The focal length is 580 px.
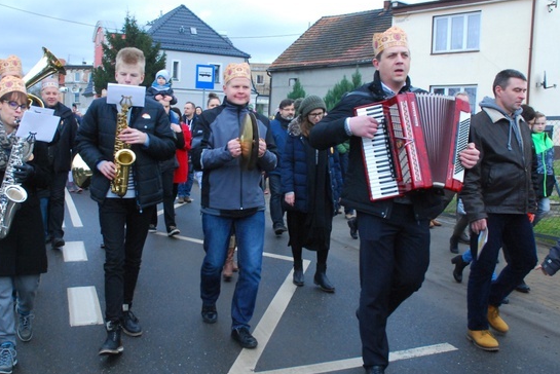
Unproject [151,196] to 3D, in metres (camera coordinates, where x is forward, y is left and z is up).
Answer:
(4.23, 0.95, -0.07)

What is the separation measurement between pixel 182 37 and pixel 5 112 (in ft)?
151

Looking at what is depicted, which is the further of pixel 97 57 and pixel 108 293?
pixel 97 57

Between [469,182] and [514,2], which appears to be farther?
[514,2]

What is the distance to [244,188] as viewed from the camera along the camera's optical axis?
4.36 meters

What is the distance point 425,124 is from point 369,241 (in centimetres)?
81

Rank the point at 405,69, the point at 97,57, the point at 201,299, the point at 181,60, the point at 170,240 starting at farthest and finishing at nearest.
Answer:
the point at 97,57 > the point at 181,60 > the point at 170,240 > the point at 201,299 > the point at 405,69

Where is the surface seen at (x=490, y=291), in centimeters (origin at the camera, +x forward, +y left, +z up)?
(484, -173, -86)

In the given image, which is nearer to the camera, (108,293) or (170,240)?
(108,293)

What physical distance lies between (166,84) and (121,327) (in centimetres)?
431

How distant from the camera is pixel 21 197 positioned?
3625 mm

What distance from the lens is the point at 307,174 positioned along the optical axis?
5870 millimetres

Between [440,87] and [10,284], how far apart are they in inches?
939

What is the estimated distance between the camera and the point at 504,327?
4.86m

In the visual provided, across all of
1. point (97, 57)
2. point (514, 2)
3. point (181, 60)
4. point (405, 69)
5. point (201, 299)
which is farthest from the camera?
point (97, 57)

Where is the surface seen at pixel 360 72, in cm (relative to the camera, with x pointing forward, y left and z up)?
(2796, -386, 553)

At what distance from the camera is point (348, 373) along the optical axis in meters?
3.95

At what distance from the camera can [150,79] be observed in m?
31.9

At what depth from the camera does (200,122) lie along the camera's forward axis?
14.7 feet

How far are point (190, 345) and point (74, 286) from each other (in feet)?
6.45

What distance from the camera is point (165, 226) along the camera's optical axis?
8.67 metres

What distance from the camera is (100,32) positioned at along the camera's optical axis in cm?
5558

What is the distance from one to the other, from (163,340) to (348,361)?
1393mm
